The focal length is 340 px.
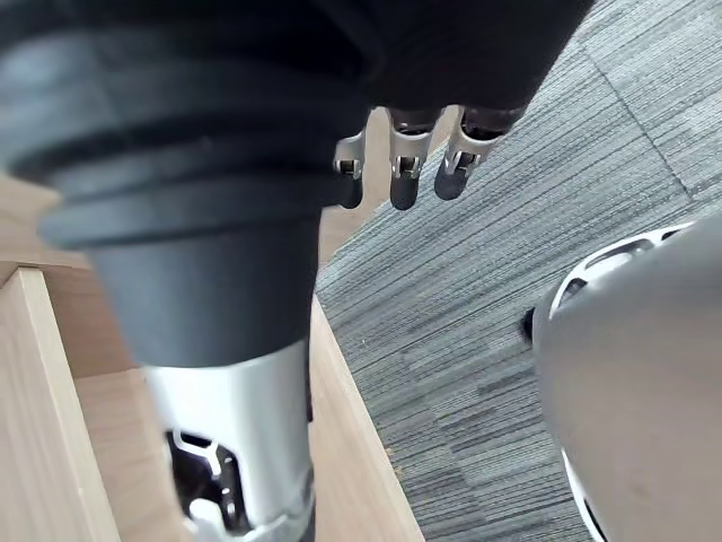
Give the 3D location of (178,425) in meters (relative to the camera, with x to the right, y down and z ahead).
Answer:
(-0.026, 0.021, 0.050)

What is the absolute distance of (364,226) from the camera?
0.68 meters

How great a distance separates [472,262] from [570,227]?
5.96 inches

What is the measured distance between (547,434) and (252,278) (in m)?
0.62

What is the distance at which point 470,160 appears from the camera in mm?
152

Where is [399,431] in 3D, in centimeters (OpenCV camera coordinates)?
(9.0, 27.2, 62.7)

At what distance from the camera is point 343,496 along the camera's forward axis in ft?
2.00

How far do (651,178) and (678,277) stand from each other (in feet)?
1.49

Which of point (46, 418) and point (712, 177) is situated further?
point (712, 177)

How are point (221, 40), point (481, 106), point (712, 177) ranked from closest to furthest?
point (221, 40) < point (481, 106) < point (712, 177)

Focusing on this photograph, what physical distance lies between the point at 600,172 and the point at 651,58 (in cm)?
17.5

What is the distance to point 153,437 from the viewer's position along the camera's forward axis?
426 mm

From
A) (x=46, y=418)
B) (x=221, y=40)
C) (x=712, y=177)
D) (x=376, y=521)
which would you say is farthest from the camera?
(x=376, y=521)

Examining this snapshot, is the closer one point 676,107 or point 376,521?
point 676,107

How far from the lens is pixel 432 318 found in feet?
2.00

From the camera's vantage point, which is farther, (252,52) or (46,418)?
(46,418)

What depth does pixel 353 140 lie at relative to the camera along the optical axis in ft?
0.48

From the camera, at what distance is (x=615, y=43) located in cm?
49.8

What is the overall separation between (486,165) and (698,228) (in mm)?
460

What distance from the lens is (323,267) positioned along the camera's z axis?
2.350ft

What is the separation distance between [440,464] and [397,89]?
25.61 inches

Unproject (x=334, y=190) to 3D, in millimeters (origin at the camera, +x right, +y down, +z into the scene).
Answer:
(-3, -16, 58)

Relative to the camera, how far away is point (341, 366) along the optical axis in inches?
26.08
